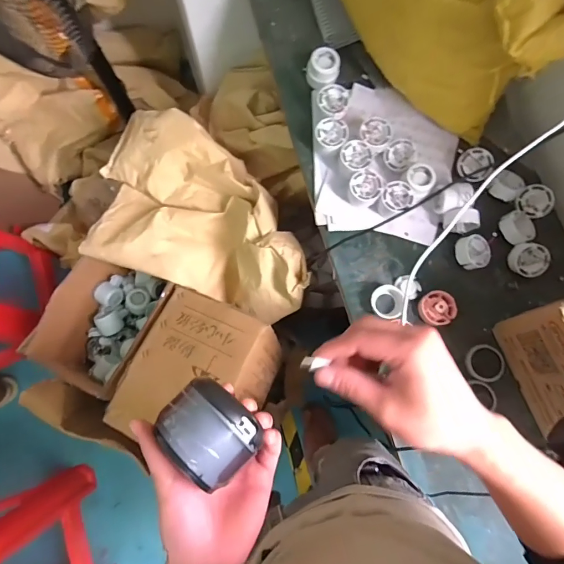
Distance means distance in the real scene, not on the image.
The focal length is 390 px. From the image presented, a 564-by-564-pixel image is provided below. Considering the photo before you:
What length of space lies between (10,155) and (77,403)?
78.6 cm

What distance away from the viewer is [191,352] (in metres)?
0.76

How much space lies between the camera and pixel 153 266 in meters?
0.84

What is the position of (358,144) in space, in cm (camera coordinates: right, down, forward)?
(12.9, -23.2, 65.4)

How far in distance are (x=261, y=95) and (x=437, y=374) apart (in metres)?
0.80

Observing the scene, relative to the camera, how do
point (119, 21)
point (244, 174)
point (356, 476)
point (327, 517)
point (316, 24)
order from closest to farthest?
point (327, 517) → point (356, 476) → point (316, 24) → point (244, 174) → point (119, 21)

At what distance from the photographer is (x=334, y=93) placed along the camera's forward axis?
0.66 m

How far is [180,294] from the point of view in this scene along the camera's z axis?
82.9 cm

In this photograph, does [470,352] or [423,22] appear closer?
[423,22]

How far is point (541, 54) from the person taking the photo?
461 millimetres

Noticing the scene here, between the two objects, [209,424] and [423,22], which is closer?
[209,424]

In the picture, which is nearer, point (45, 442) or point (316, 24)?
point (316, 24)

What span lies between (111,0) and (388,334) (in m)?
1.16

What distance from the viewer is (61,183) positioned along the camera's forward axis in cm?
125.3

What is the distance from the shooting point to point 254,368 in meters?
0.76

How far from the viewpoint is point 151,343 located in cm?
78.5

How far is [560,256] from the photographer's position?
0.62 m

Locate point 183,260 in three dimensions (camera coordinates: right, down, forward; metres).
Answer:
(-0.220, -0.048, 0.867)

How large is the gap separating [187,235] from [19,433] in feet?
3.20

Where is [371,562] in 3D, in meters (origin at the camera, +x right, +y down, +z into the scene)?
(0.073, 0.228, 0.315)

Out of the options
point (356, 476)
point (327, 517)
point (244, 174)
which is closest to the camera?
point (327, 517)

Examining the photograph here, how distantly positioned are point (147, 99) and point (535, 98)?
3.606 feet

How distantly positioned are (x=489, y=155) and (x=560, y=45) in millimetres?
209
